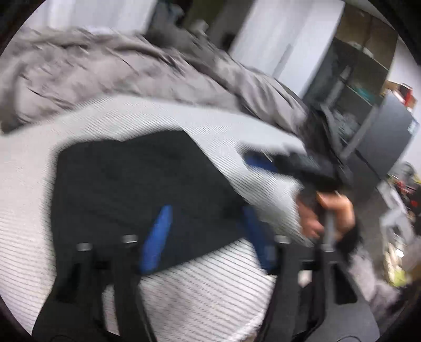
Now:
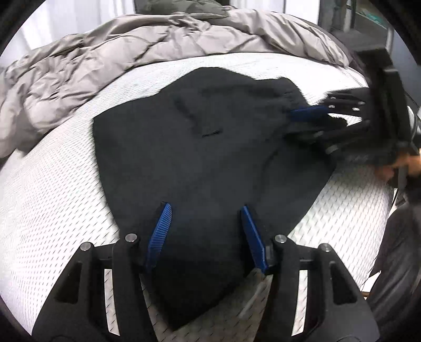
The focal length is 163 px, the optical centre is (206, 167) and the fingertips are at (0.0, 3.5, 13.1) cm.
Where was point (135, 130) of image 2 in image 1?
[93, 172]
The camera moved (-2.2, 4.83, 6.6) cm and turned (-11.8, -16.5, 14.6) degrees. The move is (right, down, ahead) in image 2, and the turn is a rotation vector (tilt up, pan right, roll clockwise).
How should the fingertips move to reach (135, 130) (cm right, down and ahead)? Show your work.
In image 1: (93, 172)
Lens distortion: too large to triangulate
Estimated depth ≈ 19.4 cm
Right of the camera ≈ -9.2 cm
Down from the camera ≈ -4.7 cm
From the fingertips = (right, down, depth) − fingertips = (-9.2, -4.7, 19.4) − (0.0, 3.5, 13.1) = (-9.2, -8.2, 6.3) cm
Between the fingers? no
